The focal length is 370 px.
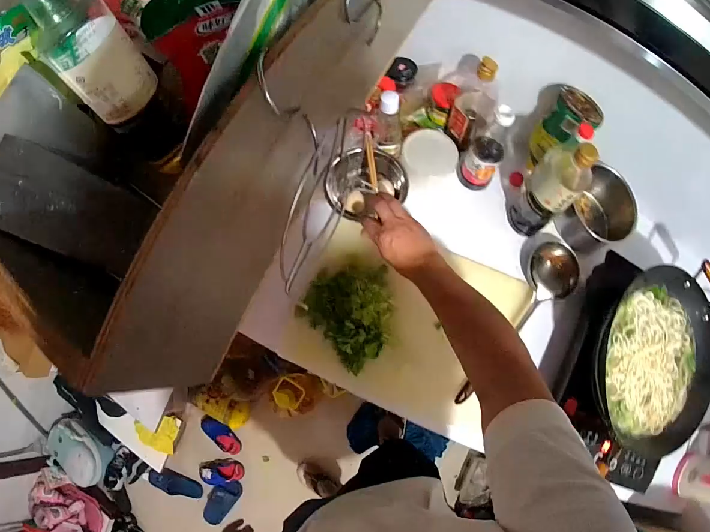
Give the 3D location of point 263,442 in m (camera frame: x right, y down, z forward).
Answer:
(-0.351, 0.694, 1.297)

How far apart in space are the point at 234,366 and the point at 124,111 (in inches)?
39.31

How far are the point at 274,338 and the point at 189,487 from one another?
1.190 meters

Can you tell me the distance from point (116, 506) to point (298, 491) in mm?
891

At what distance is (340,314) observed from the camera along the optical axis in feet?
2.039

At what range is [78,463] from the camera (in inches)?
43.83

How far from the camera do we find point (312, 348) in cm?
64.4

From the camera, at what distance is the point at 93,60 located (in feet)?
0.563

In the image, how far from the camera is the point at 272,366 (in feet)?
4.055

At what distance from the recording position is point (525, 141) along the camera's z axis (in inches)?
27.48

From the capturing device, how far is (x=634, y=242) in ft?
2.118

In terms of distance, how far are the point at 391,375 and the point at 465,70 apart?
58.4 centimetres

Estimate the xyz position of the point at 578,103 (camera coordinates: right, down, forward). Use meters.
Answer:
(0.394, -0.280, 0.512)

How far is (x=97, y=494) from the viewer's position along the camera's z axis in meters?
1.132

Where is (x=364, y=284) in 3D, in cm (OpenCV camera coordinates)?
(1.6, 3.2, 63.9)

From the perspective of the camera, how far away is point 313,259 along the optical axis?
686 mm

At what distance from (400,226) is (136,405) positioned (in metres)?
1.042
